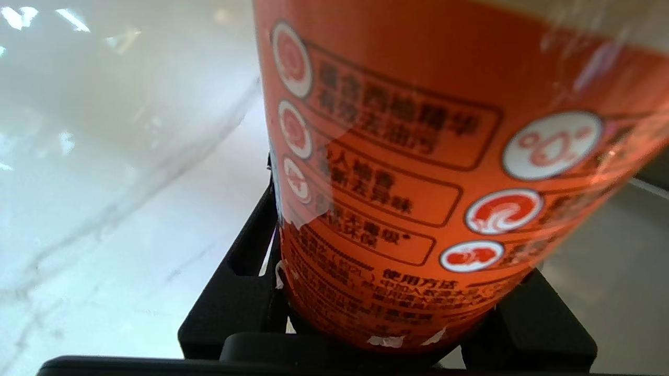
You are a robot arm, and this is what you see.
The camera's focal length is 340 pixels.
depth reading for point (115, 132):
0.35 metres
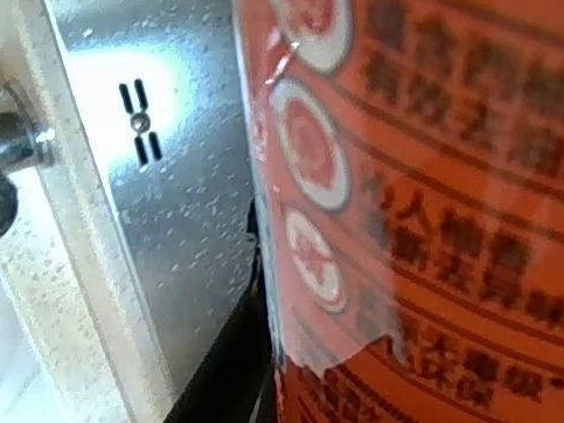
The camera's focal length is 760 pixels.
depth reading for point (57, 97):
0.44 metres
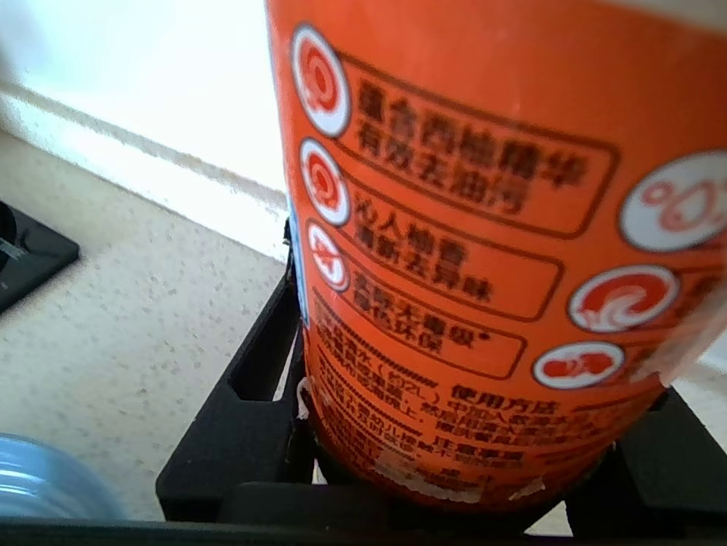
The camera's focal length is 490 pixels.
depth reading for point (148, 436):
0.23 metres
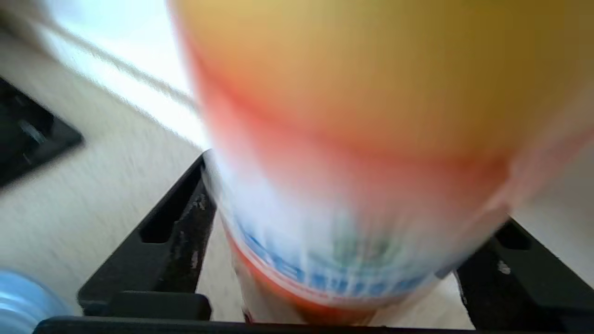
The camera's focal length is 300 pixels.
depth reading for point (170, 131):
0.30 metres
